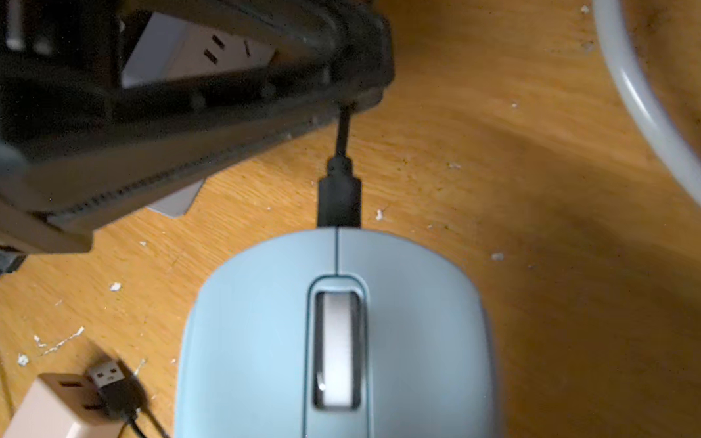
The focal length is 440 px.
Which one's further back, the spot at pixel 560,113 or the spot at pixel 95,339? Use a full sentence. When the spot at pixel 560,113 and the spot at pixel 95,339 are compared by camera distance, the farther is the spot at pixel 95,339.
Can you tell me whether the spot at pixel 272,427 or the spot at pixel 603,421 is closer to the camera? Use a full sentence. Of the spot at pixel 272,427 and the spot at pixel 603,421, the shallower in depth is the spot at pixel 272,427.
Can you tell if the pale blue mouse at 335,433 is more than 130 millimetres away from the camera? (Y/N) N
